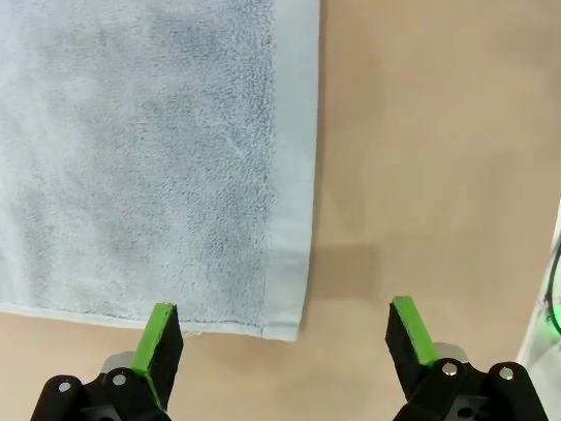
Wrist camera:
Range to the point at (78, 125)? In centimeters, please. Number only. 15.3
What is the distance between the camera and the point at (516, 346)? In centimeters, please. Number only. 19.0
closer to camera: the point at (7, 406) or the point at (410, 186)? point at (410, 186)
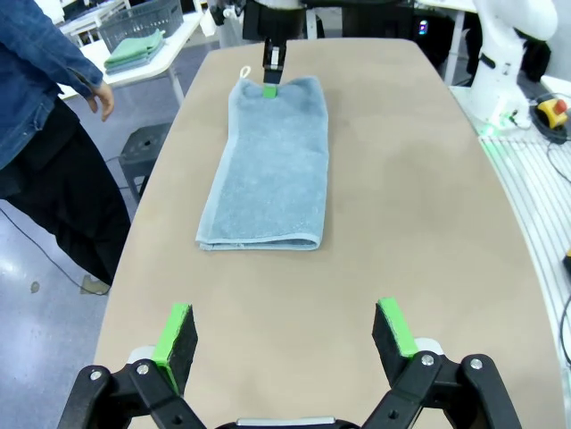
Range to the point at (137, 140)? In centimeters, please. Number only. 140.9
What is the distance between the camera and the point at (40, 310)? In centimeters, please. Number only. 136.2
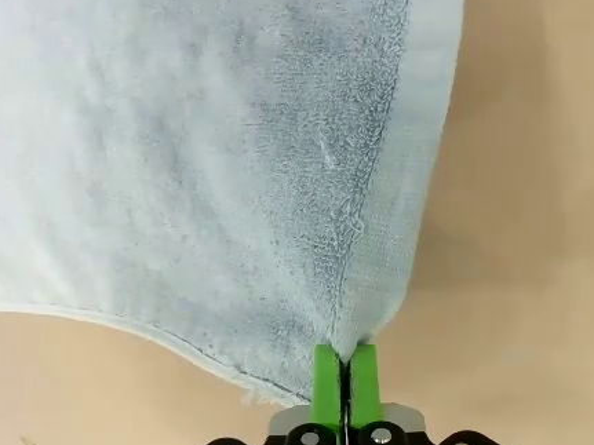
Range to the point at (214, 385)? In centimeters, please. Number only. 28.8
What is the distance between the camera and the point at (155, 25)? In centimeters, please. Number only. 20.9
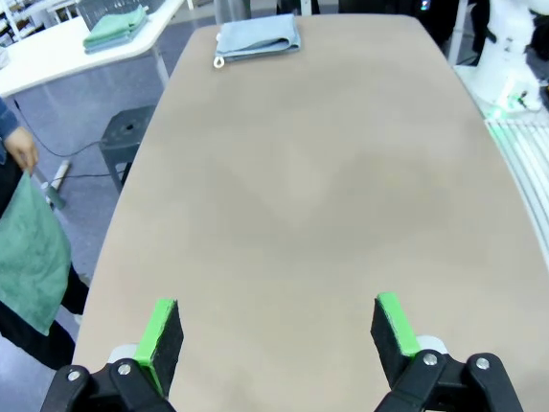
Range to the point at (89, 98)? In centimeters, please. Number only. 243.4
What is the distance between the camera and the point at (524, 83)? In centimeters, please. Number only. 67.5
